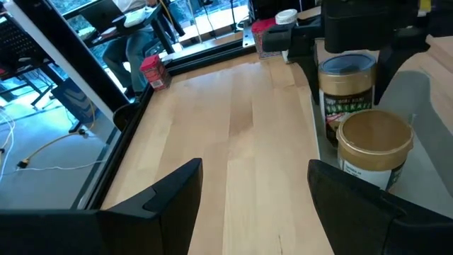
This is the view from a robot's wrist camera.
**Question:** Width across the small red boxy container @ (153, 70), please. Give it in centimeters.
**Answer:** Approx. 6.0 centimeters

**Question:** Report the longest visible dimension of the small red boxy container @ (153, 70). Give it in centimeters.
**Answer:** Approx. 9.3 centimeters

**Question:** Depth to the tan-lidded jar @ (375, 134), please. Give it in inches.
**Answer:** Approx. 8.0 inches

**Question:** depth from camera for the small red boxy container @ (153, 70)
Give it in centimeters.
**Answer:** Approx. 61.2 centimeters

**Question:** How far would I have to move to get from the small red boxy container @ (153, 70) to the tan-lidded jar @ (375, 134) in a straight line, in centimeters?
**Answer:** Approx. 55.2 centimeters

